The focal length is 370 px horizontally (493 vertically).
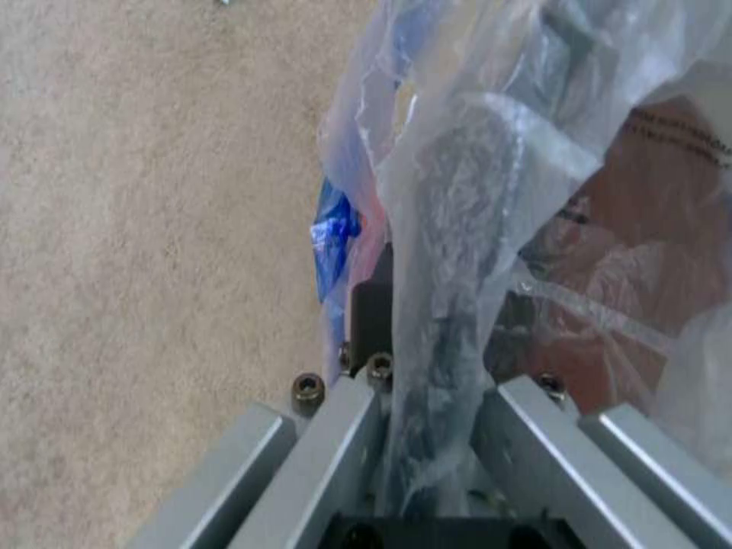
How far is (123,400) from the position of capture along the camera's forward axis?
403 millimetres

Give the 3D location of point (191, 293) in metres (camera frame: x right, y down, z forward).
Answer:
(-0.192, 0.016, 0.415)

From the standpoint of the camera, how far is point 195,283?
1.366ft

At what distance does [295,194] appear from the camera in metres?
0.435

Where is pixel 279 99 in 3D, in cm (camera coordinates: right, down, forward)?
(-10.0, -15.5, 43.9)

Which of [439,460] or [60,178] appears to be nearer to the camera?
[439,460]

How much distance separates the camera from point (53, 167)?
41.0 cm

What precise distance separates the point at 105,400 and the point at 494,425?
0.446m

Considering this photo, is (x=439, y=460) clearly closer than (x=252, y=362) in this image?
Yes

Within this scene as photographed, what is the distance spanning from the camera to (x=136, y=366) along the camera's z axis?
1.331 ft

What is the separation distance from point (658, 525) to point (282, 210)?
0.408 m

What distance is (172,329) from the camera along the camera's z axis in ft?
1.349

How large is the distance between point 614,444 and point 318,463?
0.062m

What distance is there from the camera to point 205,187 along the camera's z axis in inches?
16.66

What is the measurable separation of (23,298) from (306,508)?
0.491m

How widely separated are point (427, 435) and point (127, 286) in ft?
1.390

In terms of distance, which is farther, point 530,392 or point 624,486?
point 530,392

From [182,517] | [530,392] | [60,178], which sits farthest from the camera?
[60,178]

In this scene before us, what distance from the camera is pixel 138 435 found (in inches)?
15.84

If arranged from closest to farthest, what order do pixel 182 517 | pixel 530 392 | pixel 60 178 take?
pixel 182 517 < pixel 530 392 < pixel 60 178

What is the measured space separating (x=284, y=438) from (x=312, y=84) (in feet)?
1.362

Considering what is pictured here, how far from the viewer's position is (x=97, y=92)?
0.418 metres

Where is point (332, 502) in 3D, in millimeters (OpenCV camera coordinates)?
(-6, 33, 71)
